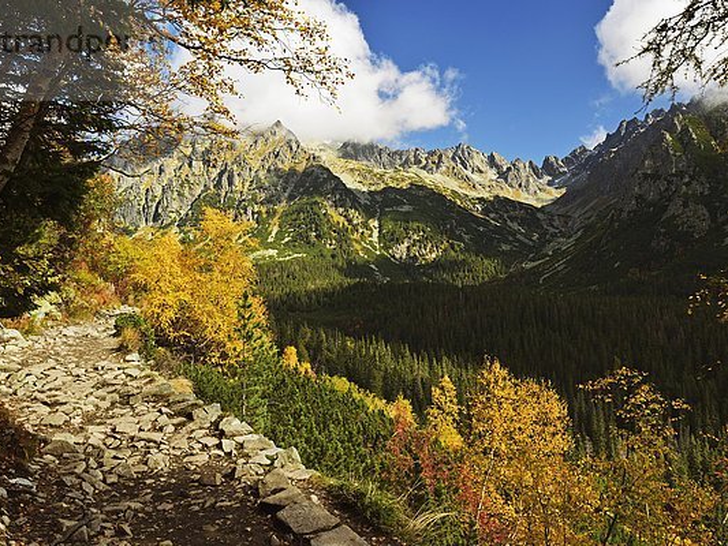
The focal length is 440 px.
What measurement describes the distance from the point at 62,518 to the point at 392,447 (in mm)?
29770

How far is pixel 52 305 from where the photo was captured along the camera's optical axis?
23.6m

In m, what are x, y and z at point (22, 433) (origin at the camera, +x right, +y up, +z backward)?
(-6.25, -2.94, -8.11)

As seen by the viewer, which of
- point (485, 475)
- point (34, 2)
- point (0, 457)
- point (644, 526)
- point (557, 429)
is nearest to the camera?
point (34, 2)

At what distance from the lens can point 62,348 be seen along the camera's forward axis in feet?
57.7

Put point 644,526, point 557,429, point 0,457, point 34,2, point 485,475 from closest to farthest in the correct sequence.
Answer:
point 34,2, point 0,457, point 644,526, point 485,475, point 557,429

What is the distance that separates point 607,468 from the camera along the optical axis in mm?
15906

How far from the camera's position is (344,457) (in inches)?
818

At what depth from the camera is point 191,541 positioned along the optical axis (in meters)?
6.19

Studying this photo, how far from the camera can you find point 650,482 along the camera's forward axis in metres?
12.8

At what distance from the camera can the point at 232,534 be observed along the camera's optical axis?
6404 mm

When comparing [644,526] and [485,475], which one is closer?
[644,526]

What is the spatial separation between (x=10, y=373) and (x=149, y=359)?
446 centimetres

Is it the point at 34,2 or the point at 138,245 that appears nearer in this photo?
the point at 34,2

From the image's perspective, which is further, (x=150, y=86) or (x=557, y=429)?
(x=557, y=429)

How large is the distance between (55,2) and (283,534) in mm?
8123

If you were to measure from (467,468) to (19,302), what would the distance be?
27.8 m

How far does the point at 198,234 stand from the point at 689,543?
24.0 meters

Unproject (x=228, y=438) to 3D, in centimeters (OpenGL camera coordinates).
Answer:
(-304, -375, -989)

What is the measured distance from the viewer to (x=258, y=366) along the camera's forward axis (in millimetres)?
15880

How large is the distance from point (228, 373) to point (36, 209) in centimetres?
1349

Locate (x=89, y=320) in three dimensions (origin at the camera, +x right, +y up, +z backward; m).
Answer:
(-15.68, -2.70, -25.23)

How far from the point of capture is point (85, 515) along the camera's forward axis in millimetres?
6604
